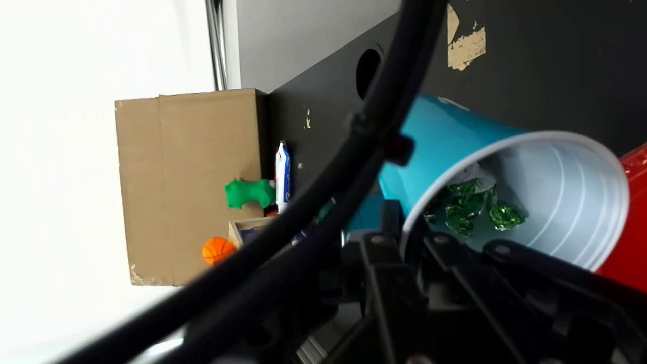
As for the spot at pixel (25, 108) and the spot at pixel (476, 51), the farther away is the spot at pixel (25, 108).
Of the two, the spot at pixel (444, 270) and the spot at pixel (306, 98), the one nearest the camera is the spot at pixel (444, 270).
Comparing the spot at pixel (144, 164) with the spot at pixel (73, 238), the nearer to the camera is the spot at pixel (144, 164).
